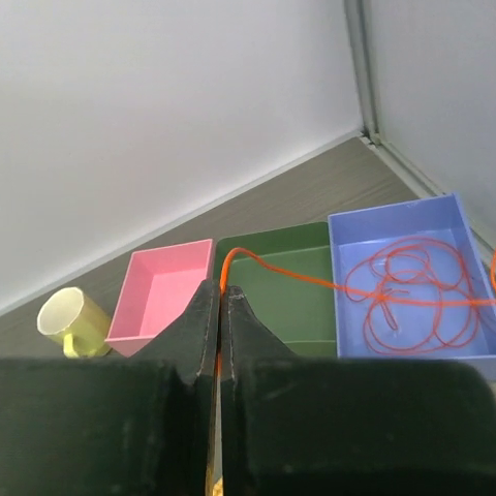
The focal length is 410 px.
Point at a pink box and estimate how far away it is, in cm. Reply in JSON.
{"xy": [162, 276], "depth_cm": 72.3}
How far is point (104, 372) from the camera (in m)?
0.034
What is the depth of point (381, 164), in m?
0.700
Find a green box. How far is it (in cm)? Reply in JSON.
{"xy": [296, 309], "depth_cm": 58.7}
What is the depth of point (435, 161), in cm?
63.5
